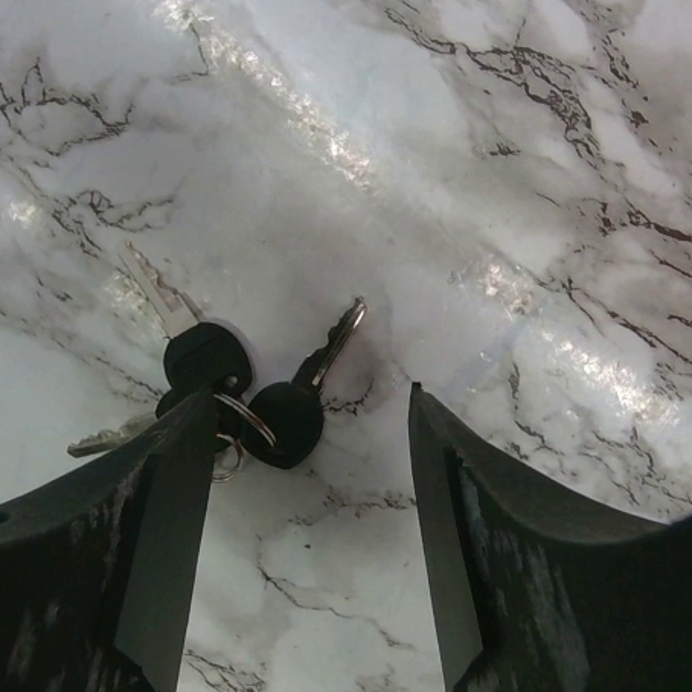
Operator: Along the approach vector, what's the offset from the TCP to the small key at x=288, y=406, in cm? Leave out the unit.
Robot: 1.2
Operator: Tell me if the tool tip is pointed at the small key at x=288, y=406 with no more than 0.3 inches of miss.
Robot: no
